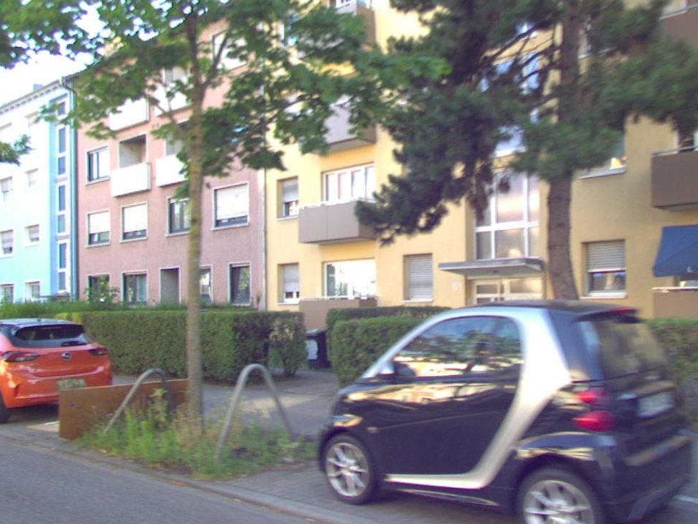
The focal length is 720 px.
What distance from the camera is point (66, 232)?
3501 cm

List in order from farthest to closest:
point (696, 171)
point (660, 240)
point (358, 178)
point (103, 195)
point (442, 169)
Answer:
point (103, 195)
point (358, 178)
point (660, 240)
point (696, 171)
point (442, 169)

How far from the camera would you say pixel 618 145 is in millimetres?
8715

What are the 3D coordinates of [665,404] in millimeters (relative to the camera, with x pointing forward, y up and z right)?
(4593, -898, 2057)

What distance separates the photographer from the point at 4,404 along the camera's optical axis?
9965 mm

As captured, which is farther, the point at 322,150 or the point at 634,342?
the point at 322,150

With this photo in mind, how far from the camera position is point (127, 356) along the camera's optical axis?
631 inches

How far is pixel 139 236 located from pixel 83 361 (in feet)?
68.6

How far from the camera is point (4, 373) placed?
10.0m

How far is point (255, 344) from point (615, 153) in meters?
7.67

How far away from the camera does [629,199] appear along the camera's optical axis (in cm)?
1598

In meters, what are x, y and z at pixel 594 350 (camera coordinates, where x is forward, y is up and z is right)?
(4.34, -0.53, 1.50)

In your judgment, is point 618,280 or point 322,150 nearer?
point 322,150

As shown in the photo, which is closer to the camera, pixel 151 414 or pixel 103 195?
pixel 151 414

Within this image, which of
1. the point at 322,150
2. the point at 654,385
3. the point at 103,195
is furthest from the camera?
the point at 103,195

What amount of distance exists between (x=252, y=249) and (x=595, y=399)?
21495 millimetres

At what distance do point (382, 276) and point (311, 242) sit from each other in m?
2.49

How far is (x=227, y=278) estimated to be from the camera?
26103 millimetres

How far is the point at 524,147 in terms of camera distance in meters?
9.96

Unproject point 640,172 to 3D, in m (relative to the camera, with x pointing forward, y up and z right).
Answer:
(15.90, 1.91, 6.45)

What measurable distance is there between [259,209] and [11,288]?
2015 centimetres

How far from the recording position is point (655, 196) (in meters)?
14.8

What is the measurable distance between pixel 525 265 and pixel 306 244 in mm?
7654
